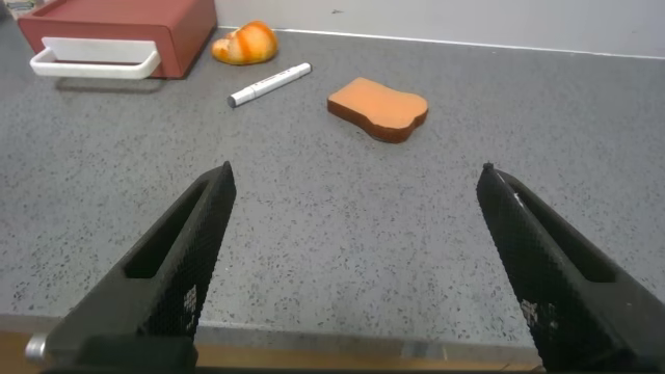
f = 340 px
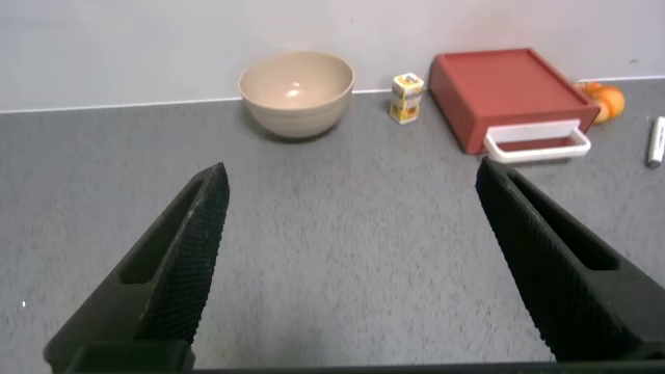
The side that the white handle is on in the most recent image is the right.
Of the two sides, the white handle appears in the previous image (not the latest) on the left.
